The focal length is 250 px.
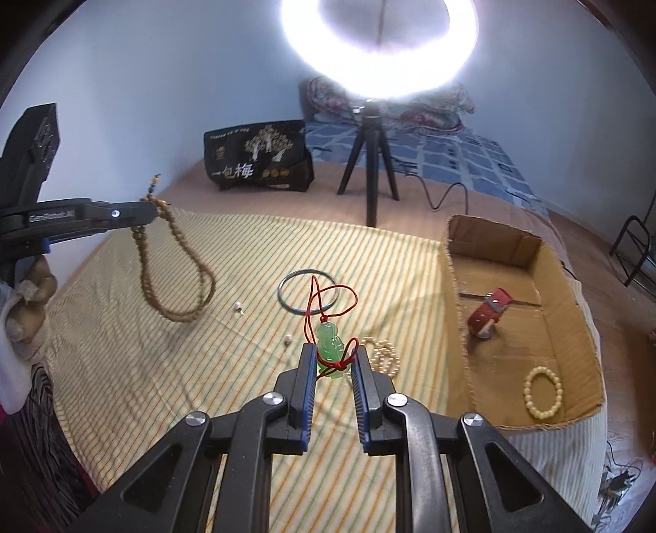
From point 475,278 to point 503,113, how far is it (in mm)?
1474

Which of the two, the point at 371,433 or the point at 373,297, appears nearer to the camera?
the point at 371,433

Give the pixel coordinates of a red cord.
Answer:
(328, 295)

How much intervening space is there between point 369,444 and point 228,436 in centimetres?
4.4

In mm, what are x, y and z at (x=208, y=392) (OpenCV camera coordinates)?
(-116, 104, 208)

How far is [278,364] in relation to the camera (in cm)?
23.0

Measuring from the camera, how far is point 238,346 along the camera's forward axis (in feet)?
0.80

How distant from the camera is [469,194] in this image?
1.558ft

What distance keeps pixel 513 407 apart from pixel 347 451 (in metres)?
0.17

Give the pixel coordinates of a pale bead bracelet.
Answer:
(542,392)

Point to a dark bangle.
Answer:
(306, 291)

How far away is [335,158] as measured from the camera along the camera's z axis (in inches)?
24.46

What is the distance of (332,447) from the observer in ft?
0.58

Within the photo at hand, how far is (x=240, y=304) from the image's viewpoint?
27.7 cm

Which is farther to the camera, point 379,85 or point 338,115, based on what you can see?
point 338,115

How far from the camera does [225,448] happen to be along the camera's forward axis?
6.2cm

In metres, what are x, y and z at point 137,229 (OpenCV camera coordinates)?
(-0.154, -0.044, 0.156)

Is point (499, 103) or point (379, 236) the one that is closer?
point (379, 236)

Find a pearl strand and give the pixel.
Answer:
[383,355]

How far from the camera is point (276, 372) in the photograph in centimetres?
22.4

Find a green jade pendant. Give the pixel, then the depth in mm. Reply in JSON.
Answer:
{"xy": [331, 353], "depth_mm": 122}

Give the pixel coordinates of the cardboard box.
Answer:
[574,328]

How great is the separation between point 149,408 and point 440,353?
1.005 feet
